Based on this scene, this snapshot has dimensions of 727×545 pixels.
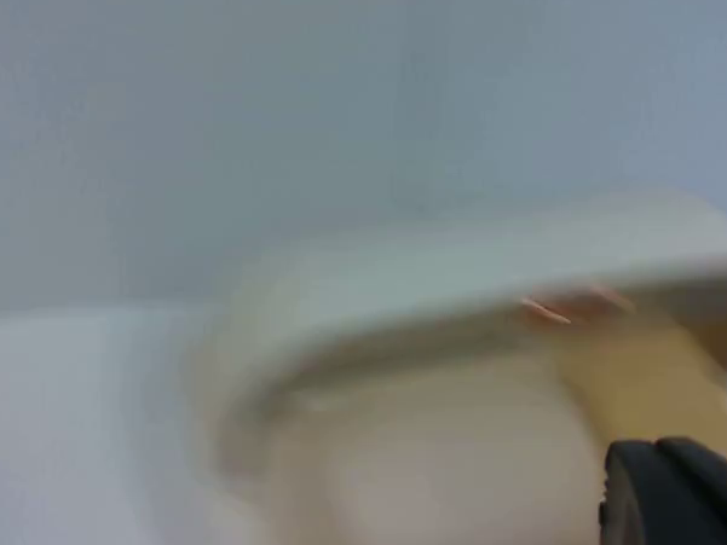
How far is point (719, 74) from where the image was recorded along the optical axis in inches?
22.98

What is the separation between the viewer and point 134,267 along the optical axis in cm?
60.2

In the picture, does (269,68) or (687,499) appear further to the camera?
(269,68)

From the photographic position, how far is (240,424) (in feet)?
1.27

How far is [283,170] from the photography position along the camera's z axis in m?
0.55

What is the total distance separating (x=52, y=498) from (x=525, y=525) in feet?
1.09

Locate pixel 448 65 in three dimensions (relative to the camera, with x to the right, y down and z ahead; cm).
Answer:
(5.8, -14.2, 51.3)

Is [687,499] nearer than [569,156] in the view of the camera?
Yes

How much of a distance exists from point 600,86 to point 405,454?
0.31 meters

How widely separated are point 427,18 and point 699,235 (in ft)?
0.70

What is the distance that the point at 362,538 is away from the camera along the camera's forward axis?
513 mm

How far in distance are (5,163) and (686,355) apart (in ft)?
1.49

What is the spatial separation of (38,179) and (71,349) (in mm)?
150

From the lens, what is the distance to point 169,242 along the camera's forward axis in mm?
587

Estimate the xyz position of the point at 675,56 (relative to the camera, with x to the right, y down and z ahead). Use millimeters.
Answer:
(230, -160, 557)

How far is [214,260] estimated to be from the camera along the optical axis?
2.025 ft

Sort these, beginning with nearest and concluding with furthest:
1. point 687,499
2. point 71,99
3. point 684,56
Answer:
point 687,499 → point 71,99 → point 684,56

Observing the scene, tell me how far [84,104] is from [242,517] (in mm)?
294

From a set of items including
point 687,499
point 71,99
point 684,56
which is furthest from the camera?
point 684,56

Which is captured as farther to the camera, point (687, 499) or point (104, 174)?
point (104, 174)

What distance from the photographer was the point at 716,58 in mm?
569

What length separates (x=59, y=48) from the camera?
43.3cm

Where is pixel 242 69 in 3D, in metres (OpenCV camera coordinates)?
(-0.077, -0.129, 0.475)
